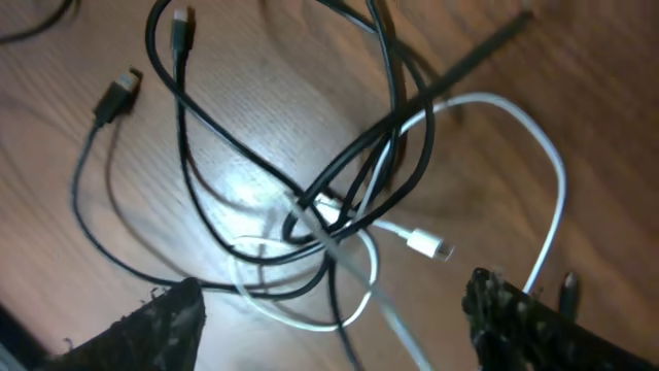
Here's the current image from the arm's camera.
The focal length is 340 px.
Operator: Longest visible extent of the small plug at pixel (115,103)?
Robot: 50 mm.
